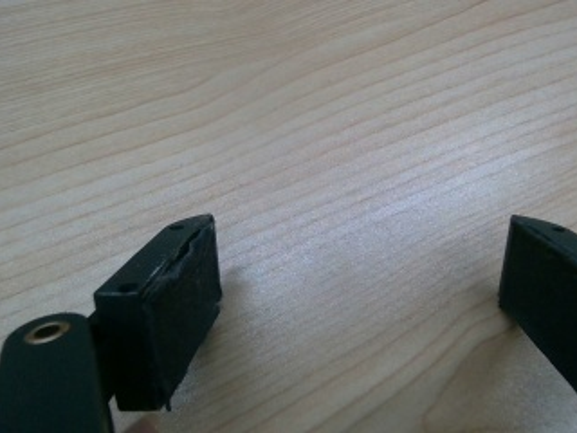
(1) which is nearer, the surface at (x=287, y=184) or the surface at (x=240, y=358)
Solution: The surface at (x=240, y=358).
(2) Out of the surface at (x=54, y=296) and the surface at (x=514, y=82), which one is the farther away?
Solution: The surface at (x=514, y=82).
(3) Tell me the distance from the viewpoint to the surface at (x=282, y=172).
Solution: 12.3 centimetres.
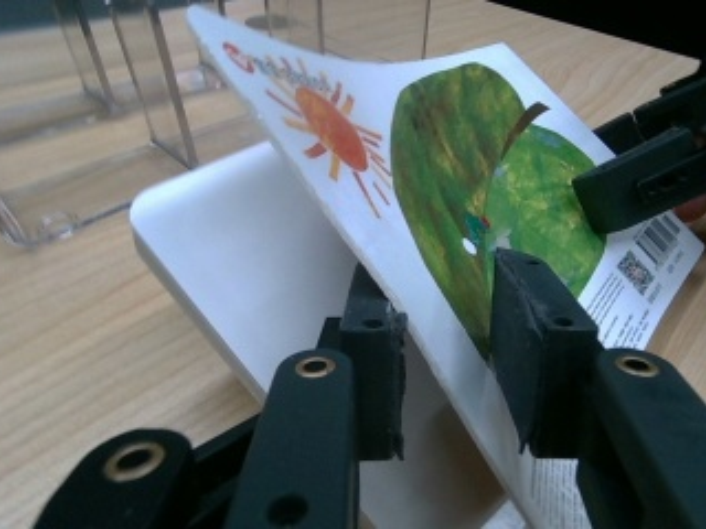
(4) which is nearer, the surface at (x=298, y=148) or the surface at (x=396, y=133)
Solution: The surface at (x=298, y=148).
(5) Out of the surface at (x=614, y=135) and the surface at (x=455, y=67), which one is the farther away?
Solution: The surface at (x=614, y=135).
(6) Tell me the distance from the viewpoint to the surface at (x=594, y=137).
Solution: 20.2 centimetres.
